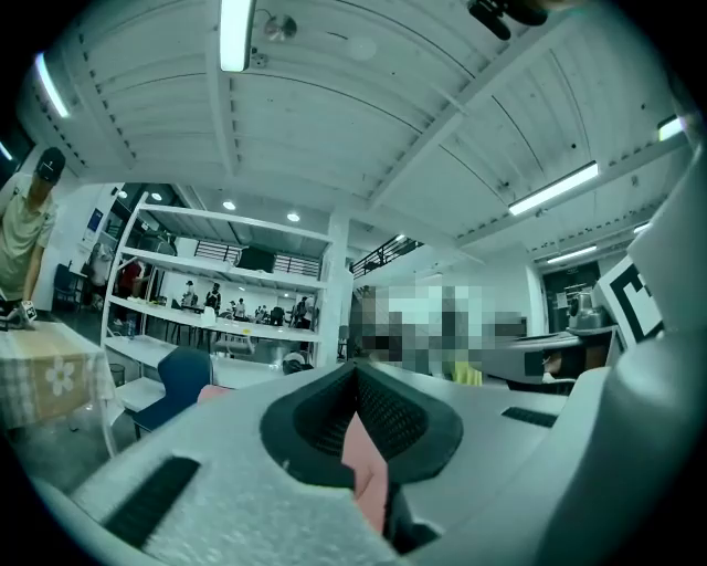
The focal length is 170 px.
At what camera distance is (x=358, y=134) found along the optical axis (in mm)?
1292

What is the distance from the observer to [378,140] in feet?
4.404

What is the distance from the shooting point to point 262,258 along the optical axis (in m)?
1.194

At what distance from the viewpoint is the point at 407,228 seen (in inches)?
97.37
